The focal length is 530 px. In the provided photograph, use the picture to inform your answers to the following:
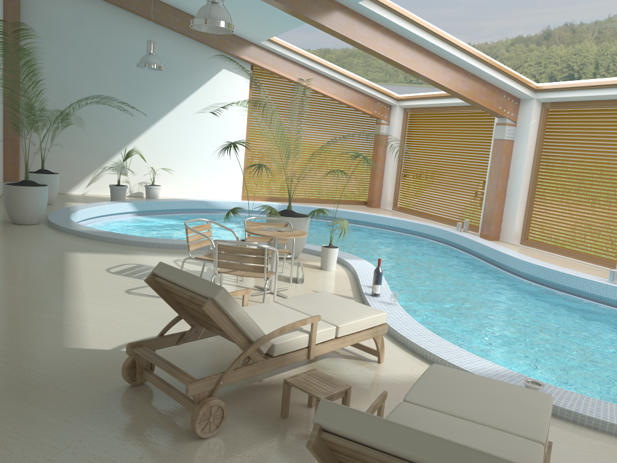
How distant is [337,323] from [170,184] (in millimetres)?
10818

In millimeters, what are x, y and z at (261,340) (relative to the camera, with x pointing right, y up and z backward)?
(-292, -675, -3300)

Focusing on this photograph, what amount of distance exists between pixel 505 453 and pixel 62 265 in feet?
18.5

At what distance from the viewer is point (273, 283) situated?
6.09 meters

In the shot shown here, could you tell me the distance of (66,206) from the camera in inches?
434

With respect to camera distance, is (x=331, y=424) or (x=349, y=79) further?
(x=349, y=79)

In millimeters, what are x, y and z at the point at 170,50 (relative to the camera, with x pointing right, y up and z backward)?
(-3438, 4487, -13285)

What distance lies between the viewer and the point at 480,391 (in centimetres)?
297

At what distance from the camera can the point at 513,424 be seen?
2644 mm

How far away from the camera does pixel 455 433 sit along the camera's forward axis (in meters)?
2.50

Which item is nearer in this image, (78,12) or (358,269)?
(358,269)

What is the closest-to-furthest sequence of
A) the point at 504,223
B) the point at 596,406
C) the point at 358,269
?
the point at 596,406 → the point at 358,269 → the point at 504,223

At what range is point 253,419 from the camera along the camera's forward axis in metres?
3.32

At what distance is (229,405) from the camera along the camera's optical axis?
346cm

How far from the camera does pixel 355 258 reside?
26.5 feet

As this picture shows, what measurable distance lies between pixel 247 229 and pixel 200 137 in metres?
8.72

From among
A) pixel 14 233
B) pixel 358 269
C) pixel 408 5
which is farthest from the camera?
pixel 408 5

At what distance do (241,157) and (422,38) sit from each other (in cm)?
638

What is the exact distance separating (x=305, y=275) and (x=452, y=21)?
52.4ft

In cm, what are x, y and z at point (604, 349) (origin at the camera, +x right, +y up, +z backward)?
(333, -133, -600)

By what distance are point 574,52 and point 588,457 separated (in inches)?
675

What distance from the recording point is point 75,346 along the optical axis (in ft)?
13.6

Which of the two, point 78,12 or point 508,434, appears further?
point 78,12
